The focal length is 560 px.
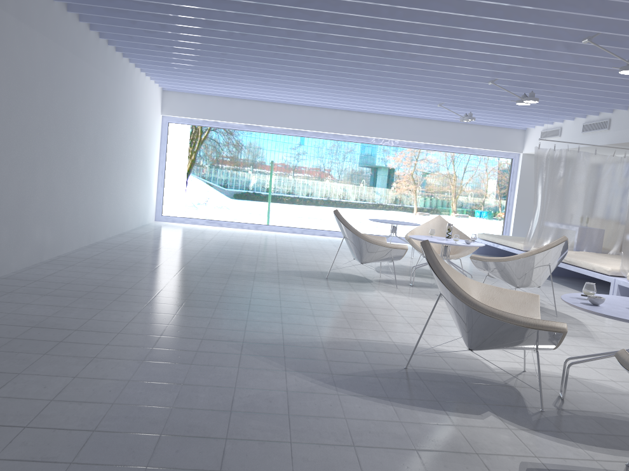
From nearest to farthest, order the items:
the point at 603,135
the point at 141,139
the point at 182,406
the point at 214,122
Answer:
the point at 182,406 < the point at 603,135 < the point at 141,139 < the point at 214,122

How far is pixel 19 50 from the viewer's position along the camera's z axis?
4.62 m

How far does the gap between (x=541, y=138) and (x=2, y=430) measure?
10135 millimetres

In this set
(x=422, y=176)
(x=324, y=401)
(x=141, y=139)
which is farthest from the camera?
(x=422, y=176)

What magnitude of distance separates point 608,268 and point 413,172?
675cm

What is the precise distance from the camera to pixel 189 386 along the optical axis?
2.66 meters

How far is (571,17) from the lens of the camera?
4529 millimetres

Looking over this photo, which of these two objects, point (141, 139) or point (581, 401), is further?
point (141, 139)

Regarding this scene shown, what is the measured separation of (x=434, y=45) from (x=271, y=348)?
3596 millimetres

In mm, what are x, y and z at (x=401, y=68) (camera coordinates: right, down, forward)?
(1060, -2039, 6893)

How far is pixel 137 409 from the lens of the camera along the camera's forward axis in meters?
2.36

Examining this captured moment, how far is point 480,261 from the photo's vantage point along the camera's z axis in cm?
546

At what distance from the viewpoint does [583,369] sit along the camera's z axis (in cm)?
360

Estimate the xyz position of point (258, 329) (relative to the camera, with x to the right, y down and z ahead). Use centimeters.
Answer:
(-37, 63, 379)

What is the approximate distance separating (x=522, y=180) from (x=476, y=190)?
181 centimetres

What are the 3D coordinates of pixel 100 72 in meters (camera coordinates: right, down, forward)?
(-2.56, -1.95, 6.73)

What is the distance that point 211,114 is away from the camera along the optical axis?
415 inches

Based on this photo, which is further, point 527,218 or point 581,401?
point 527,218

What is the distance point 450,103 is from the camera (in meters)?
8.75

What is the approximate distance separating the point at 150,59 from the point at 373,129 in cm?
461

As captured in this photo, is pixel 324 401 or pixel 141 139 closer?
pixel 324 401

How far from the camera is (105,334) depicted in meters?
3.34

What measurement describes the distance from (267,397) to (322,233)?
27.8 ft
